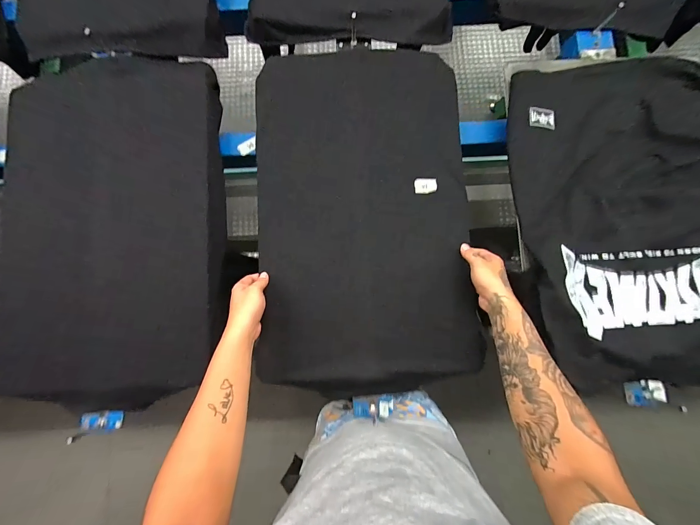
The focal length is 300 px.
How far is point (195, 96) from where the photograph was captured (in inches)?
23.13

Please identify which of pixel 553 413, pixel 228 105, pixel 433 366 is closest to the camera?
pixel 553 413

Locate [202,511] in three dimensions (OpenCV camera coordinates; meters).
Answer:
(-0.161, 0.272, 0.323)

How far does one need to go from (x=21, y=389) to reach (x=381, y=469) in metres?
0.654

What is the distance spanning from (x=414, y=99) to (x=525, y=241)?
0.372 meters

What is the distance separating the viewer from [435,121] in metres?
0.620

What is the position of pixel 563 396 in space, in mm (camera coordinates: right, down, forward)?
(273, 171, 378)

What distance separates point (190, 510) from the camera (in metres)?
0.320

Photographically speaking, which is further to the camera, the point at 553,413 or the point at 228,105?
the point at 228,105

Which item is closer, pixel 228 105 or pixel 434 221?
pixel 434 221

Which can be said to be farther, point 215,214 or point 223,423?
point 215,214

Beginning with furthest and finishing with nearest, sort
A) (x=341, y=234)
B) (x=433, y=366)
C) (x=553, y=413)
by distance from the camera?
(x=341, y=234) > (x=433, y=366) > (x=553, y=413)

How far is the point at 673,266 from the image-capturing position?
55.8 cm

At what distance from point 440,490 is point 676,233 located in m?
0.646

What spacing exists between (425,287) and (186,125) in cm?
55.6

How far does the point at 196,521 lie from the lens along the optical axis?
1.039ft

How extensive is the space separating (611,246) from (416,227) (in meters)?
0.355

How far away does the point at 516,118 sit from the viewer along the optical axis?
1.927 ft

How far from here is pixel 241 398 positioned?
42.6 centimetres

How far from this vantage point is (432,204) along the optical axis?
1.901 ft

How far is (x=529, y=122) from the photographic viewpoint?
0.585 m

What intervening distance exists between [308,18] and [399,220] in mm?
535

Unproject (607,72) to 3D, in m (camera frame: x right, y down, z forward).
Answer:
(0.510, -0.377, 0.587)
